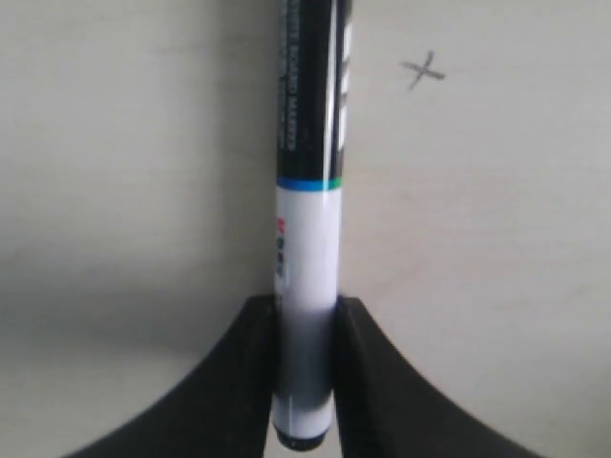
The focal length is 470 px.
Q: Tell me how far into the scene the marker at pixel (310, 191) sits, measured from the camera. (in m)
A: 0.095 m.
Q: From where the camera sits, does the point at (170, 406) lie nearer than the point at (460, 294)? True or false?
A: True.
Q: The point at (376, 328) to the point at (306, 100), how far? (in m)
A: 0.049 m.
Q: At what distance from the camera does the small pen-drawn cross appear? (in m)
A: 0.104 m.
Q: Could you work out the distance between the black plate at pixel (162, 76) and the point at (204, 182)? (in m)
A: This photo doesn't show any black plate.
